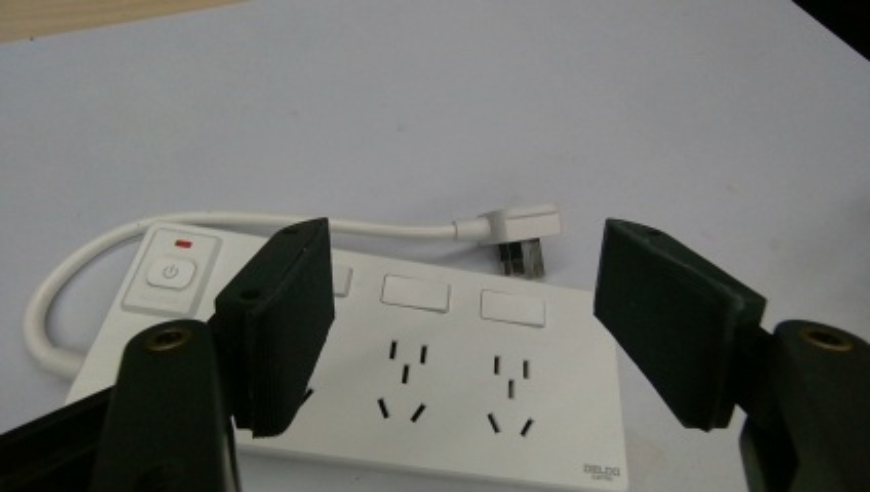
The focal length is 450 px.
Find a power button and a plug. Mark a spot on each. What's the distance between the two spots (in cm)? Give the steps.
Power button: pixel (173, 271), depth ≈ 18.4 cm
Plug: pixel (524, 224), depth ≈ 21.2 cm
Difference across the image ≈ 15.2 cm
Depth difference = 21.2 - 18.4 = 2.8 cm
Distance = √(difference across the image² + depth difference²) = √(15.2² + 2.8²) = 15.5 cm
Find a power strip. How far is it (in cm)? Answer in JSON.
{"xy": [462, 390], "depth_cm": 18.1}
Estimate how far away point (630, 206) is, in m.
0.268
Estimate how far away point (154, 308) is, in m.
0.177
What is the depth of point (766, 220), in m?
0.279
